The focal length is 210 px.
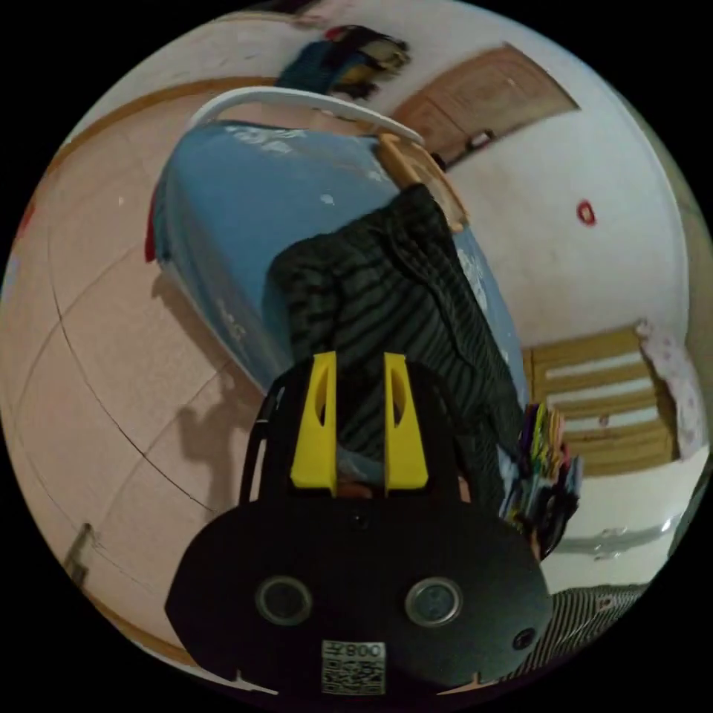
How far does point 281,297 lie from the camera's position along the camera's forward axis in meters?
0.296

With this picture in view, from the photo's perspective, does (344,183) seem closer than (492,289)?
Yes

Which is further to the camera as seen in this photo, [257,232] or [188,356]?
[188,356]

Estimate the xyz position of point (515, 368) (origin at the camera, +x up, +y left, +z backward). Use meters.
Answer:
(-0.024, -0.852, -0.943)

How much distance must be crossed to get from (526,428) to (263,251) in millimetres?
1554

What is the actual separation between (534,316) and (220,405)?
354.4 centimetres

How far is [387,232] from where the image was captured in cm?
38.4

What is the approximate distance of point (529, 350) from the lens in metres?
2.572

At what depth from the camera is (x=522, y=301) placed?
2282mm

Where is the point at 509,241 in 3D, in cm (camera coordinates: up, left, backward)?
(145.0, -180.5, -184.2)

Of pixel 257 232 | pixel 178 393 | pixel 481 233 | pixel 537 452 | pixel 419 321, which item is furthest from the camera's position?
pixel 481 233

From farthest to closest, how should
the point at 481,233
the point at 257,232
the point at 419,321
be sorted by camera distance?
the point at 481,233
the point at 419,321
the point at 257,232

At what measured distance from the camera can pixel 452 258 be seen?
554mm

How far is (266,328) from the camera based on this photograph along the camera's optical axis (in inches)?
11.26

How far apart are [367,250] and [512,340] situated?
102.4 centimetres

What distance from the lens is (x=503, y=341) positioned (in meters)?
0.830

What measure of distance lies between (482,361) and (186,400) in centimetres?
108.5

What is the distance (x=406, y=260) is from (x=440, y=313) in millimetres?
138

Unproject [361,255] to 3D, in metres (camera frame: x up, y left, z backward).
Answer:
(0.193, -0.005, -0.343)

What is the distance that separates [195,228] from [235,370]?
67.3 cm

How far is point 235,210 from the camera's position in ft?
0.832

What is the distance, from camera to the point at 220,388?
0.751m

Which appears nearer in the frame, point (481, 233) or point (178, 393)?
point (178, 393)
